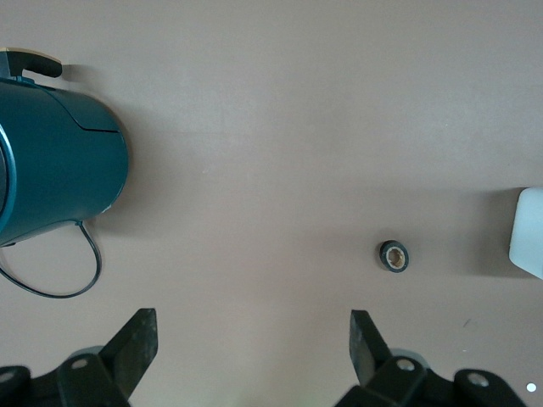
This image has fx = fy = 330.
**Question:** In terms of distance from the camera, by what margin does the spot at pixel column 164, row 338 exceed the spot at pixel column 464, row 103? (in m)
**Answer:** 0.103

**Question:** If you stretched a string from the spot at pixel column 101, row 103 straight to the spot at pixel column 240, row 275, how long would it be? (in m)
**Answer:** 0.402

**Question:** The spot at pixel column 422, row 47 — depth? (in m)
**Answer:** 0.543

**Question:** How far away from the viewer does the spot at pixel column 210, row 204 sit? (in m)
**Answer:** 0.605

